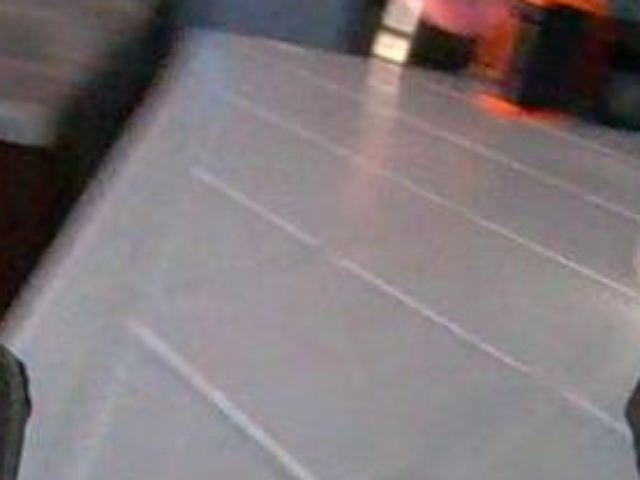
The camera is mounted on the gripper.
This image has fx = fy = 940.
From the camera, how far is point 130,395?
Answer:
About 24.4 cm
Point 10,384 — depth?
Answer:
About 9.3 cm
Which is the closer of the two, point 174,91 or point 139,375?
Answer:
Point 139,375
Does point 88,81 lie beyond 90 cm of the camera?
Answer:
No
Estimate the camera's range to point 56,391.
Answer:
About 23.8 cm
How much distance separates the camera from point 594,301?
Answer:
About 38.2 cm
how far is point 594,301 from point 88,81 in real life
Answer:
About 33.0 cm
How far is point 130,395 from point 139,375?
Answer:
About 1.2 cm
